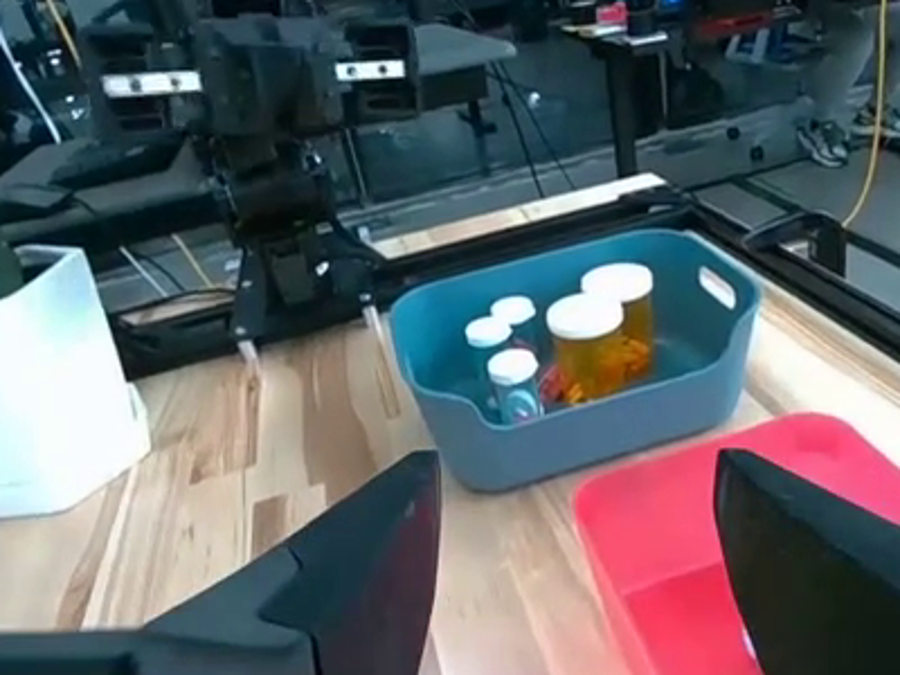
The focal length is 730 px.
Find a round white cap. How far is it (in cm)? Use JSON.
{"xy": [586, 316], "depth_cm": 43.9}
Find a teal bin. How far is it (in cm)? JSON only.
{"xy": [676, 406], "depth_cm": 40.8}
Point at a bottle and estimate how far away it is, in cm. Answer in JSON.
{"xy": [622, 282], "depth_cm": 47.1}
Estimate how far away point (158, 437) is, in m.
0.530
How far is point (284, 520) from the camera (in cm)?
42.7
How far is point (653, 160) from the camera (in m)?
3.460
